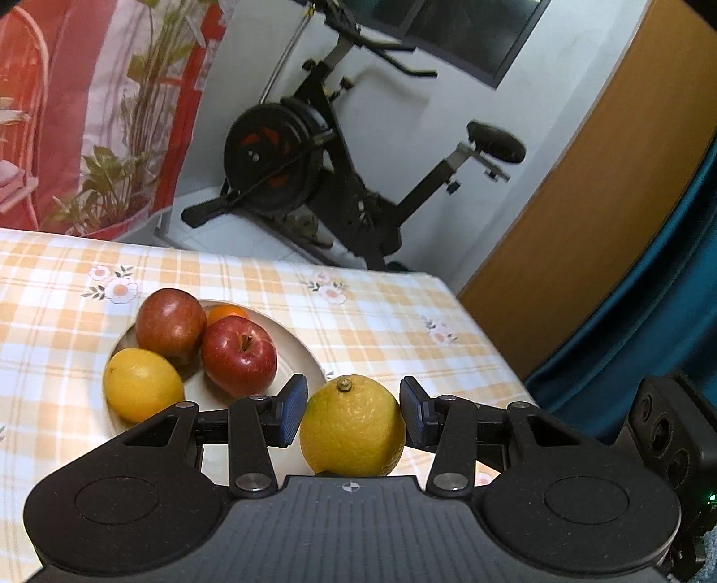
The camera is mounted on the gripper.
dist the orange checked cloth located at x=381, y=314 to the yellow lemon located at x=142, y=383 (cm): 33.2
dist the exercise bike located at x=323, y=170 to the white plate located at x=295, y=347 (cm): 101.5
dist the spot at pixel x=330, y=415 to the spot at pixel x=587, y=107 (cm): 142.0
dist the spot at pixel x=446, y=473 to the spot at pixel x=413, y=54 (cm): 146.7
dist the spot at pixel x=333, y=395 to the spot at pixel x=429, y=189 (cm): 102.4
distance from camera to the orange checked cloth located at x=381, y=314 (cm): 46.4
